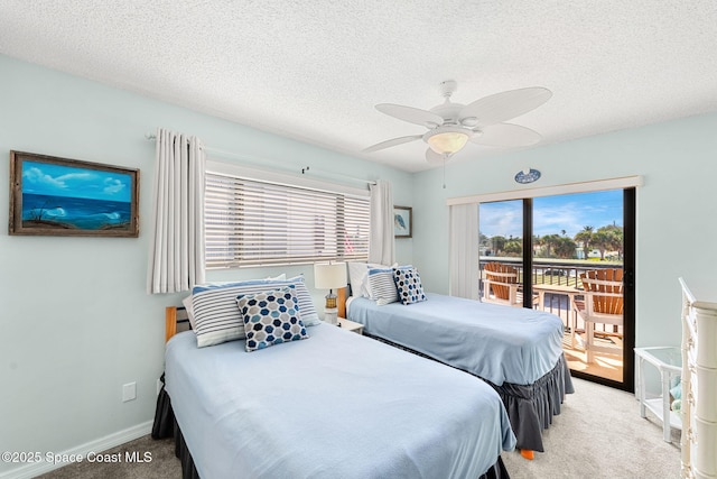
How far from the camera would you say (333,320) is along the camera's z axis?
118 inches

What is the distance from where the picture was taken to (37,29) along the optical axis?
1.57 metres

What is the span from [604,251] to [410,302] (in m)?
2.07

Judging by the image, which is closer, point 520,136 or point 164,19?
point 164,19

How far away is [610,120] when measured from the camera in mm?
2676

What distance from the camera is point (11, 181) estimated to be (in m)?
1.77

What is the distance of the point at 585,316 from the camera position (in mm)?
3266

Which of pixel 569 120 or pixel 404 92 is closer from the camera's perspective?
pixel 404 92

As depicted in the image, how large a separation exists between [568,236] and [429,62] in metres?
2.66

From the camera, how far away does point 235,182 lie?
2744 mm

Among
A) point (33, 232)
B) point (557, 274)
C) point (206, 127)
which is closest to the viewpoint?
point (33, 232)

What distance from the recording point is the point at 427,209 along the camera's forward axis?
14.7ft

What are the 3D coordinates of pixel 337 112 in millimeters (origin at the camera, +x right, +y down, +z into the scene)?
(-175, -1070, 2533)

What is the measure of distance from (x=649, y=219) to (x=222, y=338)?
3.77 m

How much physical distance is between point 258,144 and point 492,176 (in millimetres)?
2797

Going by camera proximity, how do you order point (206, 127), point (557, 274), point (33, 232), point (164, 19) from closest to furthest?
point (164, 19)
point (33, 232)
point (206, 127)
point (557, 274)

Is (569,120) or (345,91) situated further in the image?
(569,120)

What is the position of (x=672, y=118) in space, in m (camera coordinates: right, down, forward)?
(2.76, -1.06, 2.63)

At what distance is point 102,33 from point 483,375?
3206mm

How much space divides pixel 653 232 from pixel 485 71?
2322 millimetres

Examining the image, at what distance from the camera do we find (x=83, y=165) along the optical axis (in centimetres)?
198

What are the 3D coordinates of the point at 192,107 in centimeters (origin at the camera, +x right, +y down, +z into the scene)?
(-135, -108, 244)

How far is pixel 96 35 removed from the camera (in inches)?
63.3
